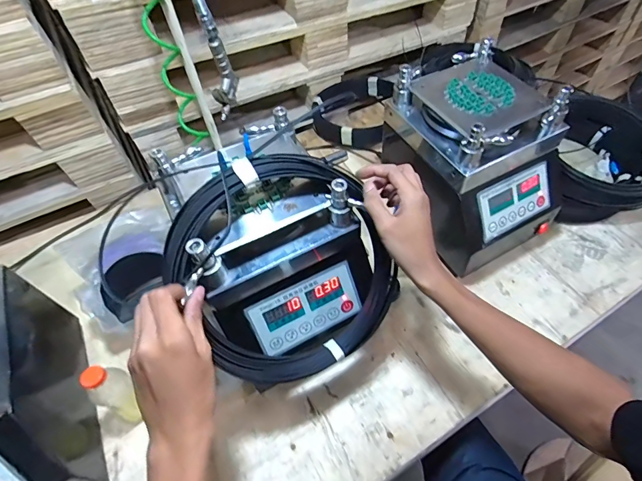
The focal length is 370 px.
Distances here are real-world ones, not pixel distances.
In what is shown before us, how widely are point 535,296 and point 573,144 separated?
46.7cm

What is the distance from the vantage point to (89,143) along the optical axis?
90.6 cm

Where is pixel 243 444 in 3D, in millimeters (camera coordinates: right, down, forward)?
(-112, 302, 569)

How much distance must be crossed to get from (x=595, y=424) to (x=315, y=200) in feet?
1.294

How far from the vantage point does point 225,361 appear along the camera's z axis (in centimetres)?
45.4

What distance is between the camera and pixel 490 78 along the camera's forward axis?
59.0 centimetres

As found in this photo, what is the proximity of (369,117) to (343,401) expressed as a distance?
2.370ft

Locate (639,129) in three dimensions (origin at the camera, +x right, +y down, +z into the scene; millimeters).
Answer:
(720, -251, 772)

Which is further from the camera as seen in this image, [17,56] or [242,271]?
[17,56]

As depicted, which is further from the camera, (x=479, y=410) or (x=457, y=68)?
(x=457, y=68)

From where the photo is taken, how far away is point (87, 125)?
2.885 ft

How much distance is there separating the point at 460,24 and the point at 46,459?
4.349 ft

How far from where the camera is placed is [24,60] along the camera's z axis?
28.76 inches

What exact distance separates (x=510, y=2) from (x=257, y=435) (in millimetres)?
1481

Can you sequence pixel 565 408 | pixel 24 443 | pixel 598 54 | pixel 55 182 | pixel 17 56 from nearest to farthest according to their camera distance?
1. pixel 565 408
2. pixel 24 443
3. pixel 17 56
4. pixel 55 182
5. pixel 598 54

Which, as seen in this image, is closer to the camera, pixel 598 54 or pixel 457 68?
pixel 457 68

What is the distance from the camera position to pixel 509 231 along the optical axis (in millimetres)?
631

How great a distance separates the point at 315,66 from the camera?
0.980m

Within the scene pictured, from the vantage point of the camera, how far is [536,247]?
0.722m

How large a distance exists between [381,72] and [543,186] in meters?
0.693

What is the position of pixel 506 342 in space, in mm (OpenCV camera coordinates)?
(207, 114, 395)

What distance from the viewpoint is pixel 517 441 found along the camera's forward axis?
1.174 metres

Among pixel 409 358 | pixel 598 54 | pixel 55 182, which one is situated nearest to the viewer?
pixel 409 358
